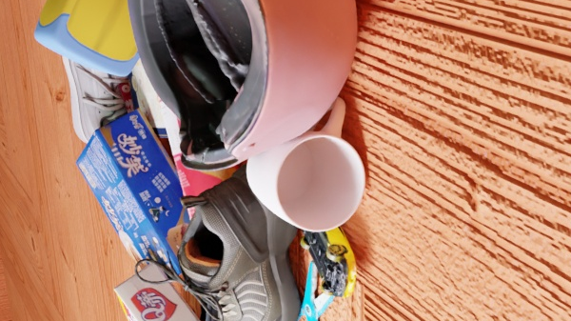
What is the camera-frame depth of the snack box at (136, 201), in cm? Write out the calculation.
Edges: (95, 132), (180, 273)
Real span across the line of sight ≈ 21.3 cm
Span in the image = √((180 − 95)² + (273 − 132)²) = 165 px
Focal length ≈ 870 px
Depth = focal length × real span / span in the image = 870 × 21.3 / 165 = 112.3 cm
